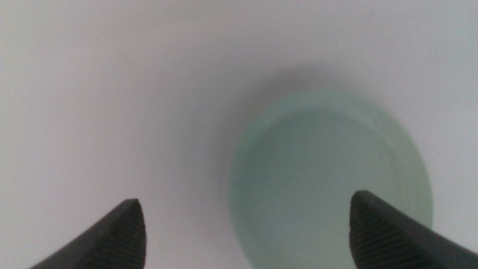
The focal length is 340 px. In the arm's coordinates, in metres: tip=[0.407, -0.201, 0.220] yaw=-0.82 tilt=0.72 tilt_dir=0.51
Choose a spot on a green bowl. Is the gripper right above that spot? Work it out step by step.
Green bowl: pixel (328, 179)
Where the gripper would land: (204, 235)
Gap right in the picture ≈ 0.118 m
Gap up in the picture ≈ 0.047 m
Picture right, in the arm's axes = (cos(yaw), sin(yaw)) = (cos(-0.82), sin(-0.82)) = (0.682, -0.731)
Picture up, in the arm's axes = (-sin(yaw), cos(yaw)) = (0.731, 0.682)
Move = gap right · picture right + gap up · picture up = 0.118 · (0.682, -0.731) + 0.047 · (0.731, 0.682) = (0.115, -0.054) m
Target = tip + move = (0.407, -0.201) + (0.115, -0.054) = (0.522, -0.255) m
Distance to move = √(0.115² + (-0.054)²) = 0.127 m
Lined up (within 0.02 m)? 0.127 ≥ 0.02, so no
